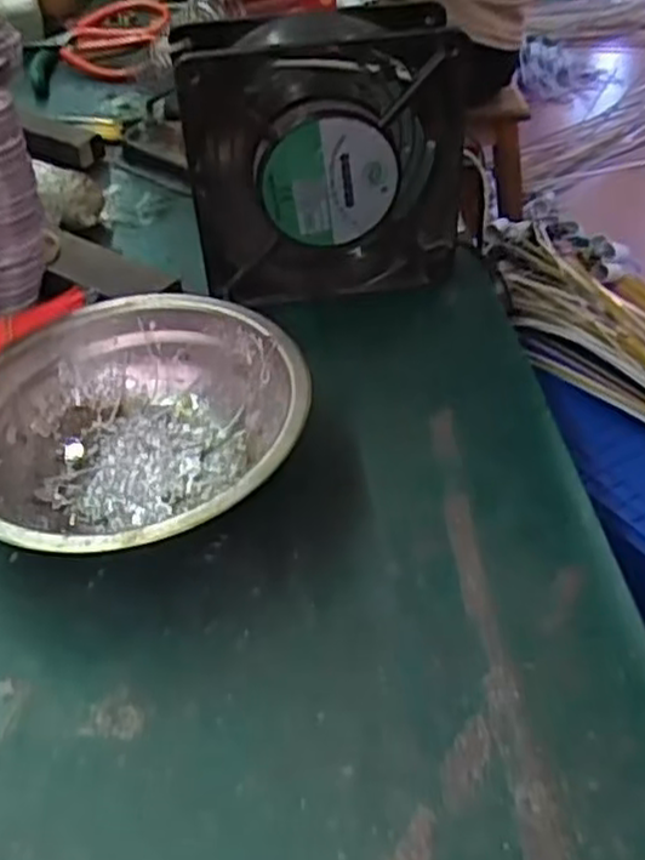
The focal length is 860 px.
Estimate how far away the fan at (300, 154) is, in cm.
38.8
